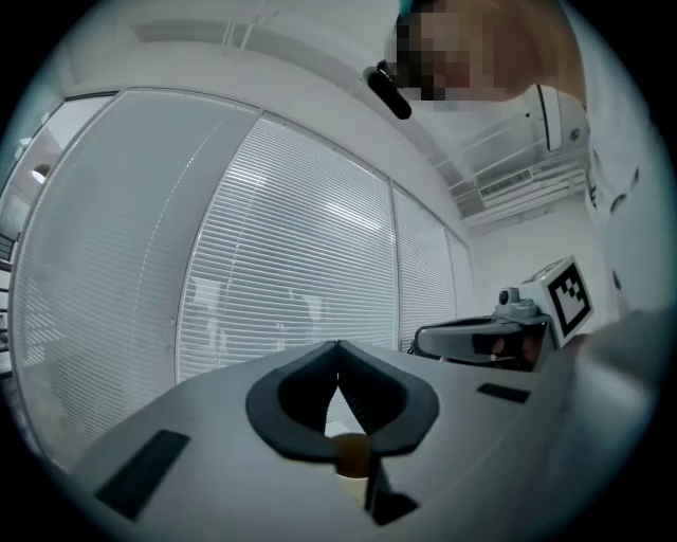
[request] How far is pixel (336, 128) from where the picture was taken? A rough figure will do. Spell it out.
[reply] one thousand thirty-seven millimetres
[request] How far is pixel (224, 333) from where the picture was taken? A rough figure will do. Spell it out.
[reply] four hundred sixty-eight millimetres
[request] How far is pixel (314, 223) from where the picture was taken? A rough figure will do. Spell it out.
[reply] seven hundred sixty-five millimetres
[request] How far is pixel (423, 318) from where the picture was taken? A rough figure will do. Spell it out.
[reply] one thousand one hundred twenty millimetres
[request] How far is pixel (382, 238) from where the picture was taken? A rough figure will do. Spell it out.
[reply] one thousand twenty-six millimetres
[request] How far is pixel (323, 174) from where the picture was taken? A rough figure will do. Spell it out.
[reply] eight hundred sixty-two millimetres
